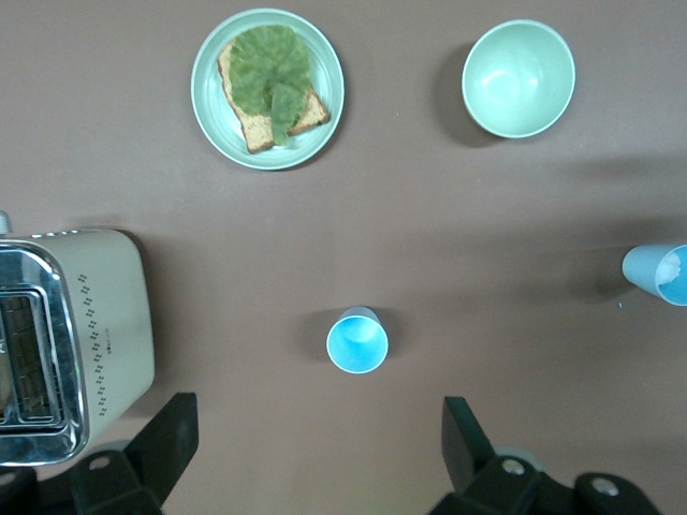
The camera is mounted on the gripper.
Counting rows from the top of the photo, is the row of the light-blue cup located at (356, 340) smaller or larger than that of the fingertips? smaller
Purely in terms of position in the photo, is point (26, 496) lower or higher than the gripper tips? lower
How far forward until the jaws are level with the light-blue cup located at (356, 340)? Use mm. 417
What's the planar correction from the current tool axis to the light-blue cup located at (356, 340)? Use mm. right by 24, down by 85
